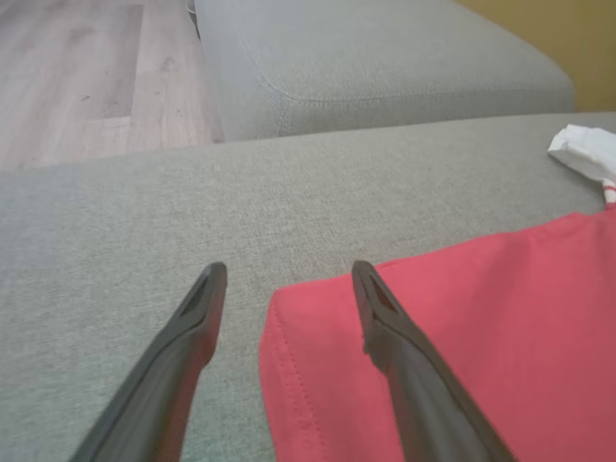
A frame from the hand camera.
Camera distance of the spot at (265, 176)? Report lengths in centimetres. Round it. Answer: Roughly 23 cm
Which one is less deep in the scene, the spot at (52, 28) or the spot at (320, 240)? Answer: The spot at (320, 240)
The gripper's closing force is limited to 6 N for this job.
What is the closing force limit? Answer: 6 N
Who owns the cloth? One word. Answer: Unknown
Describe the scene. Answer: Two dark gripper fingers reach over a grey upholstered surface, where a piece of bright fabric is spread out. Something white lies near the right edge, and a pale wood-look floor shows at the upper left.
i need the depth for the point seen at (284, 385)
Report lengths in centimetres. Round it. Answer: Roughly 12 cm
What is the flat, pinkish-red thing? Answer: It is a piece of fabric, possibly a garment.
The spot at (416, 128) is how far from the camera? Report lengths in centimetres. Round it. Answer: Roughly 31 cm
